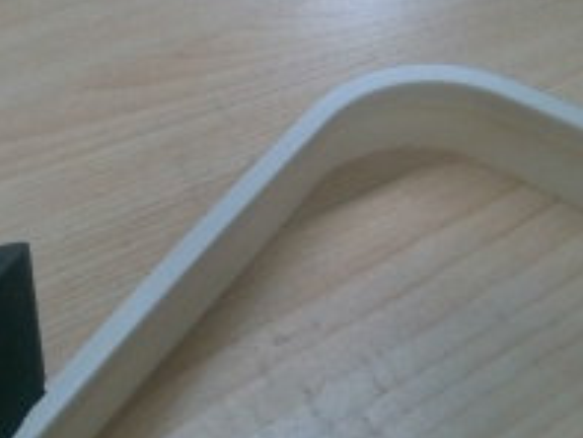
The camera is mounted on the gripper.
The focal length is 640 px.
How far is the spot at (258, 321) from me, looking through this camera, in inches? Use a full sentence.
Seen from the camera, the spot at (258, 321) lies at a depth of 7 in.
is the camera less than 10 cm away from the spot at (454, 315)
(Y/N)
N
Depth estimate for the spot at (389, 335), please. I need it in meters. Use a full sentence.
The spot at (389, 335) has a depth from the camera of 0.16 m.
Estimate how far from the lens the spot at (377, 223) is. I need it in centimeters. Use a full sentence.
The spot at (377, 223) sits 18 cm from the camera.
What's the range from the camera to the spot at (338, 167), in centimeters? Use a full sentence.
The range from the camera to the spot at (338, 167) is 19 cm.
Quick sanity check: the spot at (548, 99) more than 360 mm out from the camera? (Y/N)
N
